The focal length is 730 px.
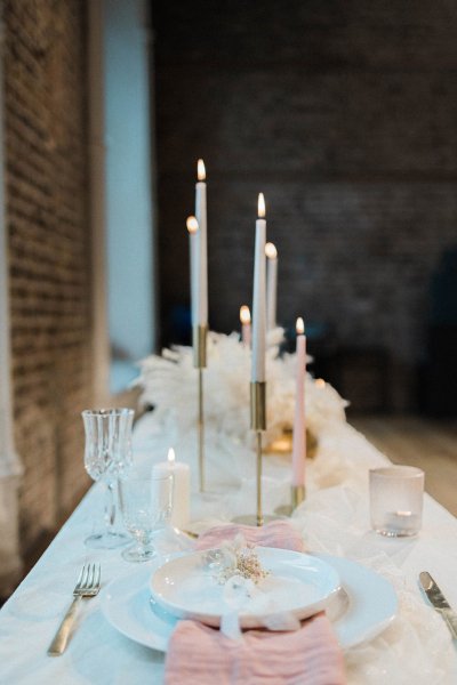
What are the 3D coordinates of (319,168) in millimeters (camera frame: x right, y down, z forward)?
(822, -1577, 6641)

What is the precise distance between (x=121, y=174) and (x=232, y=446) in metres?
4.62

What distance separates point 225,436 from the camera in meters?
1.53

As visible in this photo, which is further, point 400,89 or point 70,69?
point 400,89

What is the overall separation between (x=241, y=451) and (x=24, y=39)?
2.09 metres

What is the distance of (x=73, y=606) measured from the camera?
753mm

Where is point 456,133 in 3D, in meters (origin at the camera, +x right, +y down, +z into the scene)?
(2.07, -1.90, 6.65)

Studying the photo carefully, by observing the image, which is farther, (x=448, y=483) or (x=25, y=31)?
(x=448, y=483)

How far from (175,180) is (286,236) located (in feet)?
3.67

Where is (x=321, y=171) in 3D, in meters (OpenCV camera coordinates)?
(0.84, -1.55, 6.64)

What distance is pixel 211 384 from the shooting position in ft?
4.93

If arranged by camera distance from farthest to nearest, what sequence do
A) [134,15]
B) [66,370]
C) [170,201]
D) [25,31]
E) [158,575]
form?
1. [170,201]
2. [134,15]
3. [66,370]
4. [25,31]
5. [158,575]

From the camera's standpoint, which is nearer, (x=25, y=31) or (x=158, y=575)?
(x=158, y=575)

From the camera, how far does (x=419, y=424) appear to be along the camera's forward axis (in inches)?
240

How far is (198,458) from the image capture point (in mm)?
1451

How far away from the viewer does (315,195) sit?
664cm

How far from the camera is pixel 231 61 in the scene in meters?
6.62

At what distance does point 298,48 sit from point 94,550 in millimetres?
6438

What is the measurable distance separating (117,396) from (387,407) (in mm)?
3052

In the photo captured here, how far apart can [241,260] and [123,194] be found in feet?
4.55

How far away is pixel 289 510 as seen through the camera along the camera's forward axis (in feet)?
3.88

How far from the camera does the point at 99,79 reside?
4160 millimetres

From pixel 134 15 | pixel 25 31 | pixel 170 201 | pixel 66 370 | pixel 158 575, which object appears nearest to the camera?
pixel 158 575
